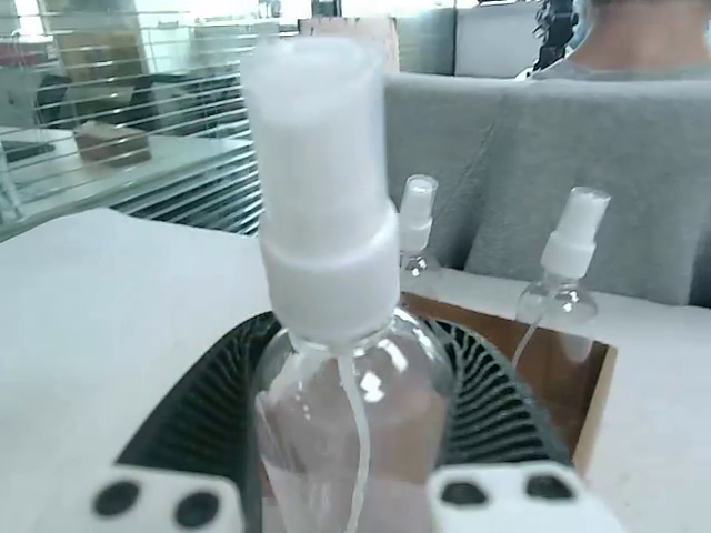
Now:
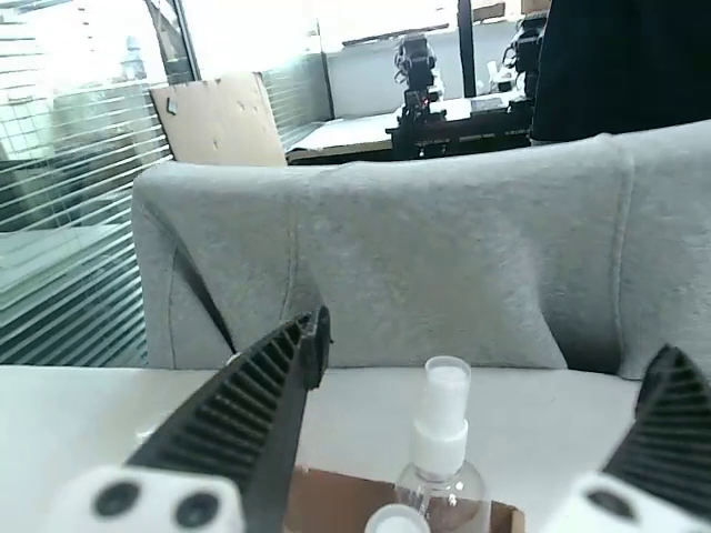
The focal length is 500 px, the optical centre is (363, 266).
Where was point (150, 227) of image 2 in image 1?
hidden
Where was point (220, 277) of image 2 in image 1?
hidden
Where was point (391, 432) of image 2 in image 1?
hidden
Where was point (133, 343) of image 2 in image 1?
hidden
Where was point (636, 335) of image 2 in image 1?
out of view
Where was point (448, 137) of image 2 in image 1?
hidden
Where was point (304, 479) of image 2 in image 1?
[439, 309]
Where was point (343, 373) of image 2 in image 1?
[457, 277]
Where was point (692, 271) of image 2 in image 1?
out of view
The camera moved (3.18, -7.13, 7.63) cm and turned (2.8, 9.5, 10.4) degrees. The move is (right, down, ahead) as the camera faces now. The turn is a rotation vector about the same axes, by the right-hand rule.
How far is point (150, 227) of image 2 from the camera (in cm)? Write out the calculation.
Same point in image 1: hidden, so can't triangulate
Depth: about 42.9 cm
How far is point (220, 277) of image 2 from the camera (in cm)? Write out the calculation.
Same point in image 1: hidden, so can't triangulate
Depth: about 43.8 cm
